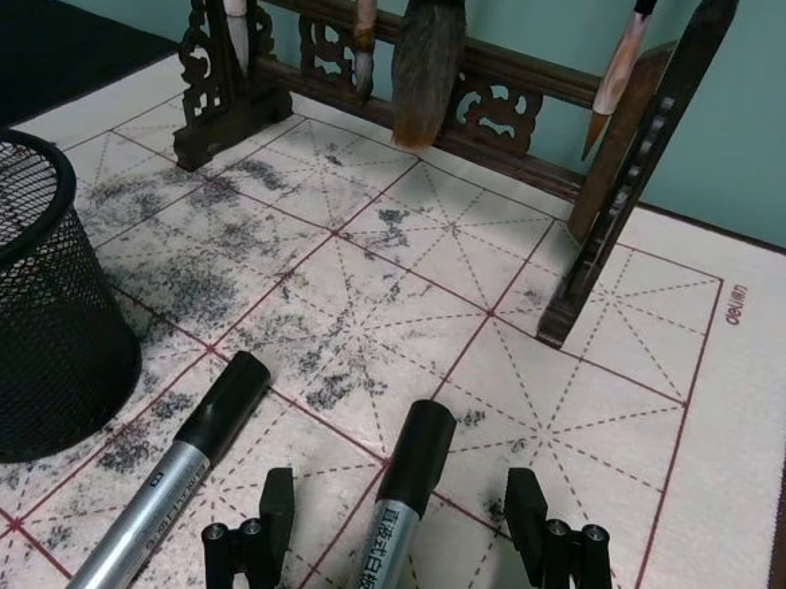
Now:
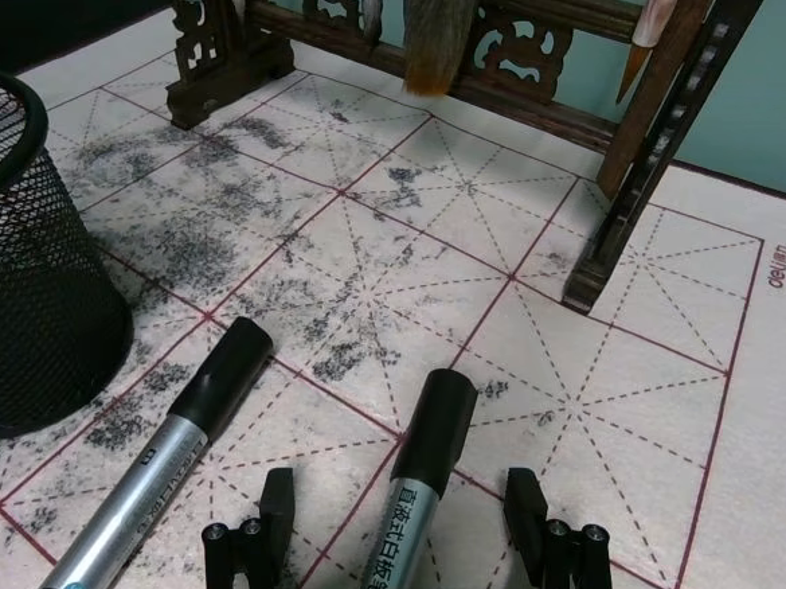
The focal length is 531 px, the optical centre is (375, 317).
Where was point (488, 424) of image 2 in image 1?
[466, 450]
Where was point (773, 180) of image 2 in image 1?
[733, 223]
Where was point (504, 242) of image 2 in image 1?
[484, 280]
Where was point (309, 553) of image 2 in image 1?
[301, 568]
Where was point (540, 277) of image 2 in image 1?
[517, 314]
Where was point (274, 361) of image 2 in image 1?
[271, 390]
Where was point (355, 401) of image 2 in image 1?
[345, 428]
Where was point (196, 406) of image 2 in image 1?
[200, 433]
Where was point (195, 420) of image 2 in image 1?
[199, 445]
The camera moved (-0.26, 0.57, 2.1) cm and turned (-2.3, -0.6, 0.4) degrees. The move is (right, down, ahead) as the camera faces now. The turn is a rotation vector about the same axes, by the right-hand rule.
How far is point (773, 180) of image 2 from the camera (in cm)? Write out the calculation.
In image 1: (733, 223)
Lens distortion: small
With the camera's turn undone = (733, 223) rotated by (2.3, 0.6, -0.4) degrees = (743, 198)
Disparity in x = 743 − 773 = -30 px
Pixels from centre = 743 − 375 = 368 px
Depth = (focal length × move right − pixels from centre × move ahead) / disparity = (531 × (-0.26) − 368 × 2.1) / (-30) = (-138.06 − 772.8) / (-30) = -910.86 / (-30) = 30.4 cm
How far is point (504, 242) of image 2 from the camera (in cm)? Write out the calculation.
In image 1: (484, 280)
Lens distortion: small
With the camera's turn undone = (484, 280) rotated by (2.3, 0.6, -0.4) degrees = (490, 258)
Disparity in y = 258 − 242 = 16 px
Pixels from centre = 258 − 317 = -59 px
Depth = (focal length × move down − pixels from centre × move ahead) / disparity = (531 × 0.57 − (-59) × 2.1) / 16 = (302.67 − (-123.9)) / 16 = 426.57 / 16 = 26.7 cm
